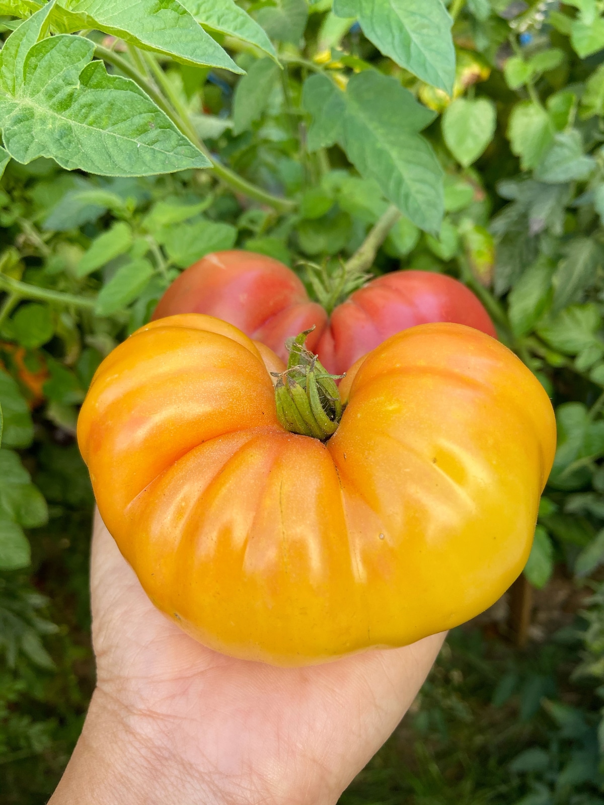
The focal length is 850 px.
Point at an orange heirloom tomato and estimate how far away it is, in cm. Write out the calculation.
Position in the image: (312, 497)
Opposite edges: (90, 474), (538, 497)
Span in the image = √((538 - 90)² + (497 - 474)²) = 449 px
Actual span ≈ 11.6 cm
Distance = focal length × actual span / span in the image = 850 × 11.6 / 449 = 22.0 cm
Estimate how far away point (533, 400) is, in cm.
23.1
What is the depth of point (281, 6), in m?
0.284
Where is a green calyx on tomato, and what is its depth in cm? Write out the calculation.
Position in the image: (307, 393)
Opposite edges: (296, 336), (317, 438)
Span in the image = √((317 - 296)² + (438 - 336)²) = 104 px
Actual span ≈ 2.8 cm
Distance = focal length × actual span / span in the image = 850 × 2.8 / 104 = 22.9 cm
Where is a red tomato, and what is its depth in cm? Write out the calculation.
Position in the image: (293, 310)
Opposite edges: (165, 293), (491, 322)
Span in the image = √((491 - 165)² + (322 - 293)²) = 327 px
Actual span ≈ 11.0 cm
Distance = focal length × actual span / span in the image = 850 × 11.0 / 327 = 28.6 cm
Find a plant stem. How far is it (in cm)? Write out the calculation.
Position in the image: (189, 127)
Opposite edges: (96, 45), (292, 211)
Span in the image = √((292 - 96)² + (211 - 45)²) = 257 px
Actual span ≈ 9.1 cm
Distance = focal length × actual span / span in the image = 850 × 9.1 / 257 = 30.1 cm
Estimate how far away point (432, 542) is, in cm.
21.1
